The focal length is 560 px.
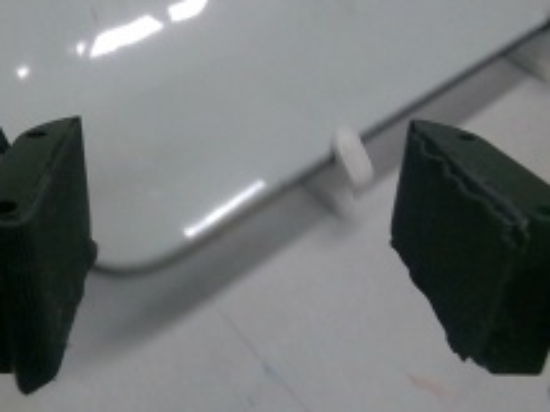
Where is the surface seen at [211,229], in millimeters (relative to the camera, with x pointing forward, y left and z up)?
(191, 23, -8)

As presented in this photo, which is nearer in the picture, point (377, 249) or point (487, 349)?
point (487, 349)

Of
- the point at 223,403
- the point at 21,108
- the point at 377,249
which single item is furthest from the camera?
the point at 377,249

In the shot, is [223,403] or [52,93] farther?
[223,403]

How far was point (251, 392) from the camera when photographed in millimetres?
188

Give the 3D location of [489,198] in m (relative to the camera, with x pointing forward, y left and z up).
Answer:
(0.090, -0.033, 0.001)

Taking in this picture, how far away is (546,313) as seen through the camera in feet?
0.287

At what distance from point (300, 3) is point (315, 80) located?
0.030 metres

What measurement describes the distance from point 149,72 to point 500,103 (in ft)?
0.687

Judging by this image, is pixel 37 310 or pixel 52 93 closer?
pixel 37 310

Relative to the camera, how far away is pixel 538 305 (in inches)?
3.42

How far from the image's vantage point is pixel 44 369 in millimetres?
83

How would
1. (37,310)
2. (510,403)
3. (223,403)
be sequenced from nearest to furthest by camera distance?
(37,310), (223,403), (510,403)

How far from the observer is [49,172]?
0.287 ft

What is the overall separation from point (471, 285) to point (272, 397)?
11.4cm

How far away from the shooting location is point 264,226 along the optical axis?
9.22 inches

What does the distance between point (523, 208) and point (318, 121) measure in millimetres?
140

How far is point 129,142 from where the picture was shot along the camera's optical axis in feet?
0.573

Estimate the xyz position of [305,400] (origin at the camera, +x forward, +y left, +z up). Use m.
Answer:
(0.190, -0.010, -0.066)

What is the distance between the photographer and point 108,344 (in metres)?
0.188

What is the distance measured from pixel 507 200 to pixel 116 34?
0.133 meters

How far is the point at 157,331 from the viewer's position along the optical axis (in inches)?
7.68

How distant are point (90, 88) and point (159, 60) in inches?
1.04
